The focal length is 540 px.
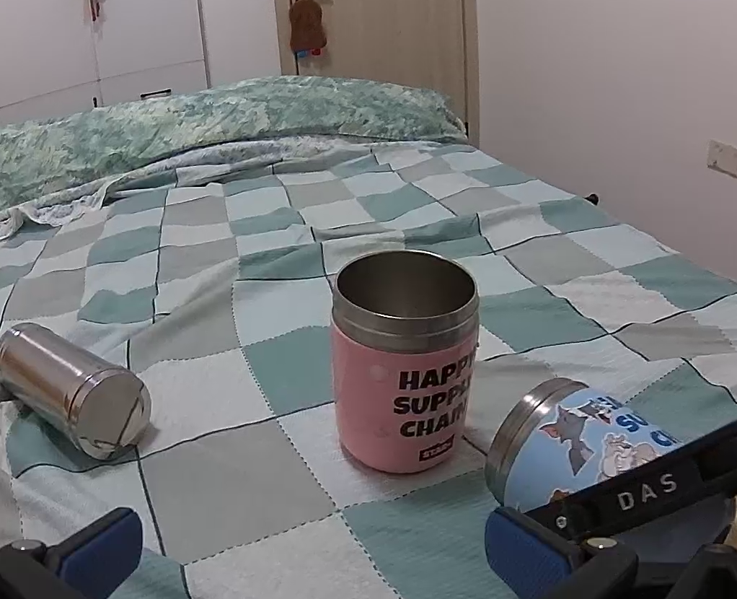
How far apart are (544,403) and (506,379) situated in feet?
0.479

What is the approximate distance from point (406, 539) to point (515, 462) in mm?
72

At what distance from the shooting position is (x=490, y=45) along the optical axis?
7.436 ft

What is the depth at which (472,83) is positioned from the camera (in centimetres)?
240.5

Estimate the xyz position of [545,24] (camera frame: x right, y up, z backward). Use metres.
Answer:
(0.726, 1.128, -1.900)

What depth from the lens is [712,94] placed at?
1.300m

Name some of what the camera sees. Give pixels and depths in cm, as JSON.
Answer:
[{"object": "pink cup", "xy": [404, 374], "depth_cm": 26.7}, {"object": "bare steel cup", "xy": [73, 396], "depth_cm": 30.7}, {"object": "blue cup", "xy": [577, 439], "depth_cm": 21.9}]

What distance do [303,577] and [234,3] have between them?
2190 mm

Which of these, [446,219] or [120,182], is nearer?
[446,219]

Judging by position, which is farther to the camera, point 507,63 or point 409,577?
point 507,63

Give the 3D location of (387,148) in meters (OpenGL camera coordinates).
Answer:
(0.041, 0.302, -1.049)

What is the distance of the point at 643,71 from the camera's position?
153.0 centimetres

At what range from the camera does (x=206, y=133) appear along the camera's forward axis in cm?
98.5

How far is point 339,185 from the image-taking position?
0.883 meters

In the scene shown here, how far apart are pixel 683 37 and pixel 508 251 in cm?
135.6

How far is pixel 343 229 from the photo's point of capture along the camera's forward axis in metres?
0.703

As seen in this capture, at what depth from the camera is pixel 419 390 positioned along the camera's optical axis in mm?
272

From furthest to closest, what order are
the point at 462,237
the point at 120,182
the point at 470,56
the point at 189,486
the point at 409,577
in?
1. the point at 470,56
2. the point at 120,182
3. the point at 462,237
4. the point at 189,486
5. the point at 409,577
